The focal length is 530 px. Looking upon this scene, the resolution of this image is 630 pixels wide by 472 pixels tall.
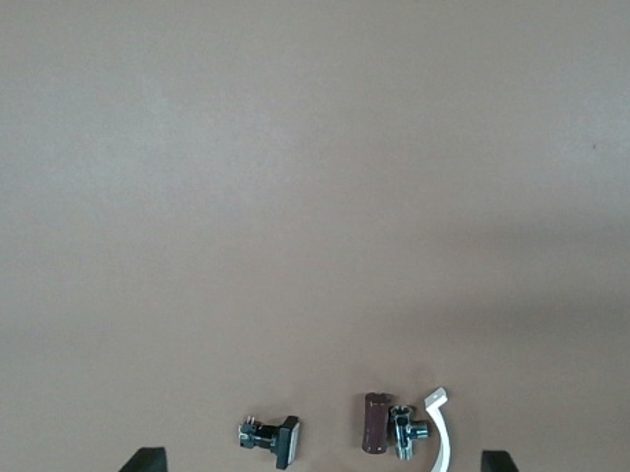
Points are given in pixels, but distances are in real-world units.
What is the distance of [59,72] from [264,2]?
0.220 metres

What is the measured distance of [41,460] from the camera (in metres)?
0.613

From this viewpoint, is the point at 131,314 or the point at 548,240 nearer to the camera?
the point at 548,240

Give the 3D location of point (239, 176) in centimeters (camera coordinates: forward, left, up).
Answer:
(57.0, 7.8, 6.1)

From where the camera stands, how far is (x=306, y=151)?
56.3 cm

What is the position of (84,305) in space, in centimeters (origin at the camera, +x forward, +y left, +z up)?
(59.3, 25.0, -7.6)

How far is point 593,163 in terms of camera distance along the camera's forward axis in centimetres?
54.5

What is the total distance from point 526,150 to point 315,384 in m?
0.340

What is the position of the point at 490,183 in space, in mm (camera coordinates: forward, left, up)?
(553, -185, 55)

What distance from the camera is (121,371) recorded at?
0.597 meters

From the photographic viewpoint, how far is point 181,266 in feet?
1.910

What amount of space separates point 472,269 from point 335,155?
0.623 ft

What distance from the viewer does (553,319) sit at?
56.1cm

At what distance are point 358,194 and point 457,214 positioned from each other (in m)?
0.107

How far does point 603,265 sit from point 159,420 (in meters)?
0.521

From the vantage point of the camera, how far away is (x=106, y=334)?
1.950 ft

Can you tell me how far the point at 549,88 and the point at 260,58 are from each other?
29.8 cm

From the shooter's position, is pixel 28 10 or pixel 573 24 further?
pixel 28 10

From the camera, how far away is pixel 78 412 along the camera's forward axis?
0.605m

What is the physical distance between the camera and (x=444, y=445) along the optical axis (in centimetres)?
56.0
